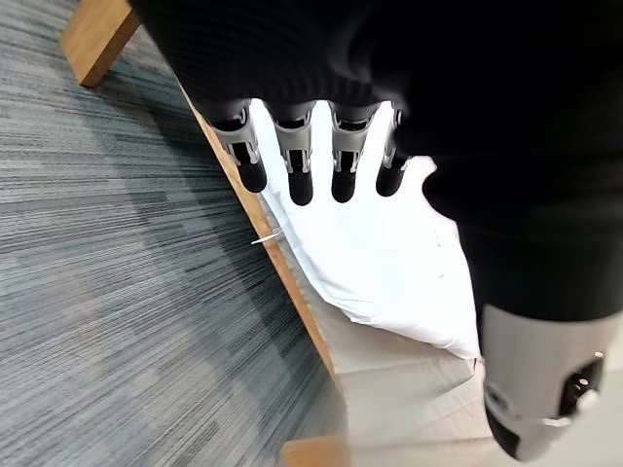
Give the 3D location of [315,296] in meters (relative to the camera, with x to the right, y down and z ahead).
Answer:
(-0.005, 0.091, 0.610)

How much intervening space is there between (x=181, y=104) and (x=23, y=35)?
0.371m

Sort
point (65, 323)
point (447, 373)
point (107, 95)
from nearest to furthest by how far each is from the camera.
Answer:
point (65, 323)
point (447, 373)
point (107, 95)

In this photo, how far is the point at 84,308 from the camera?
0.534 meters

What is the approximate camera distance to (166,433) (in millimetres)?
572

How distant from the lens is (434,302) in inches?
22.50

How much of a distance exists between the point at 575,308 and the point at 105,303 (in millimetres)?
677

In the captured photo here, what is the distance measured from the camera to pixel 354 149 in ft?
0.481

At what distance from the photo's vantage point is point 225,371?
2.378ft

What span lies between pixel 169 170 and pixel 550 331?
88.9 cm

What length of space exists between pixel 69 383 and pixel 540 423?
62.3 cm

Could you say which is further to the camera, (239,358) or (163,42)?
(239,358)

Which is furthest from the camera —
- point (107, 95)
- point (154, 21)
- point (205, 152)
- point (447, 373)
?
point (205, 152)

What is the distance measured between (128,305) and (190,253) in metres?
0.199

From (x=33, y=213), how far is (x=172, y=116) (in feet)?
1.605

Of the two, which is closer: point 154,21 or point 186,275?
point 154,21

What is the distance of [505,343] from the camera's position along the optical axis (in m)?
0.071

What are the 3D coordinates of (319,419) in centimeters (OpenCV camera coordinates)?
(0.5, 53.0, 95.8)

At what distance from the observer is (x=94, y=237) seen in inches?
23.31

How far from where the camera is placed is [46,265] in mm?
511

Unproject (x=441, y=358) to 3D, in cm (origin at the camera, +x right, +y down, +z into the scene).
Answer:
(23.7, 20.8, 58.9)

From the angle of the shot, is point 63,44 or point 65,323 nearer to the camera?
point 65,323

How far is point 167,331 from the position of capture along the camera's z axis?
642mm
